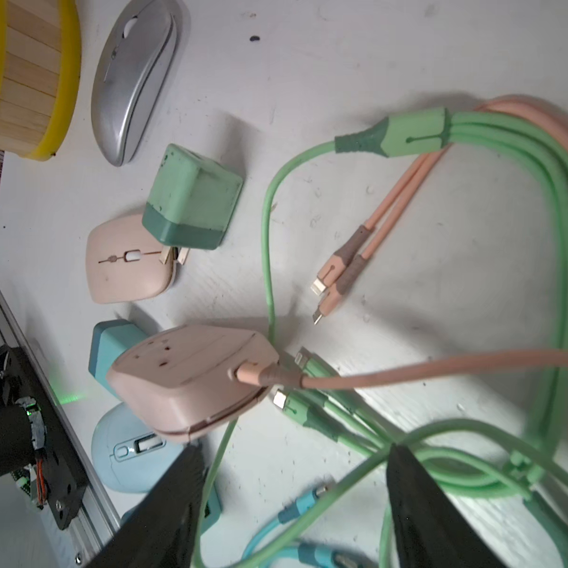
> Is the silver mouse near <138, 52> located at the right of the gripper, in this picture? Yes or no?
No.
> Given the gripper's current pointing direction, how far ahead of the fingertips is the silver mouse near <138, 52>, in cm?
Approx. 18.7 centimeters.
